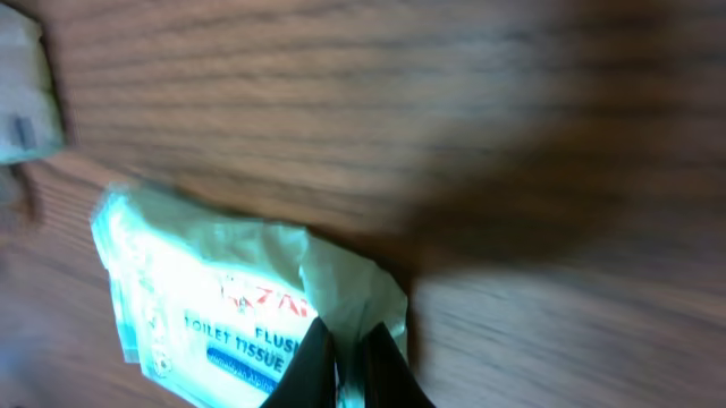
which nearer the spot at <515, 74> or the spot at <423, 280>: The spot at <515, 74>.
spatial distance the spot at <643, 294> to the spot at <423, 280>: 4.9 cm.
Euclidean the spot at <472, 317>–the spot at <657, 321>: 4.0 cm.
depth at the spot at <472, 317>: 10.0 cm.
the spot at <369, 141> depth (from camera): 9.1 cm.
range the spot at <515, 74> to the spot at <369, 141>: 3.6 cm.
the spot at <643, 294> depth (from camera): 7.8 cm.
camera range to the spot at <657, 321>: 7.9 cm.
